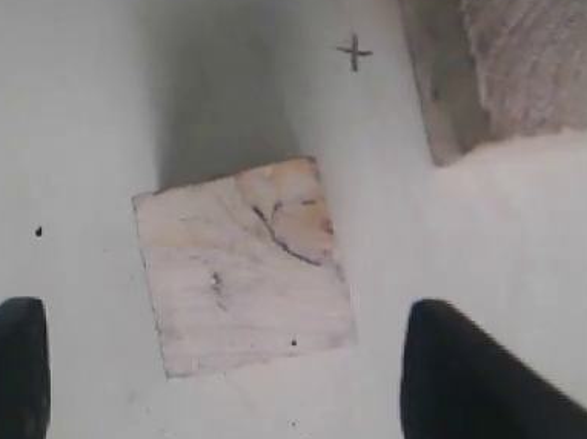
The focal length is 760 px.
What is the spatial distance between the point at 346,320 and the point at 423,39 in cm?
7.0

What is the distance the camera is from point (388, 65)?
0.636 feet

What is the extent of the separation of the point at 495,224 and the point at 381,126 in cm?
3.6

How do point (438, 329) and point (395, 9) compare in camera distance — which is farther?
point (395, 9)

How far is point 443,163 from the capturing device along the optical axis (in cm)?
18.6

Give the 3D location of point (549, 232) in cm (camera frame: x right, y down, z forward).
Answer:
(6.2, 0.3, 19.2)

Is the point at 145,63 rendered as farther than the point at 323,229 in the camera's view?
Yes

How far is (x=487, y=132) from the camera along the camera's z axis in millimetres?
147

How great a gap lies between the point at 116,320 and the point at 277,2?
0.301 ft

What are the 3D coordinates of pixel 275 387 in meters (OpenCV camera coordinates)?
(-0.005, 0.041, 0.191)

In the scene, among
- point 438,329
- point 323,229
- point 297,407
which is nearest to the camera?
point 438,329

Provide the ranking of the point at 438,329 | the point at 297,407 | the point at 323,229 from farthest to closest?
the point at 297,407
the point at 323,229
the point at 438,329

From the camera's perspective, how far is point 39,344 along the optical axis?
0.111 m

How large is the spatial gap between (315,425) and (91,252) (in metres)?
0.070

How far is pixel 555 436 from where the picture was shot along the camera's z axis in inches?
3.33

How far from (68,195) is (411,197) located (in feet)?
0.287

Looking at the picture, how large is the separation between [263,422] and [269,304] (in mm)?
48

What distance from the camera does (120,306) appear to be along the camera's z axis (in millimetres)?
192

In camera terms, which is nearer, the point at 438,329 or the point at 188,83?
the point at 438,329

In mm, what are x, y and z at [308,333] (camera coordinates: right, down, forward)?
(3, 22, 153)

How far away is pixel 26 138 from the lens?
0.633ft

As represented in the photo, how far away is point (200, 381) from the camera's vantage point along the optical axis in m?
0.191

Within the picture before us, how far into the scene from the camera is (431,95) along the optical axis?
0.183 m
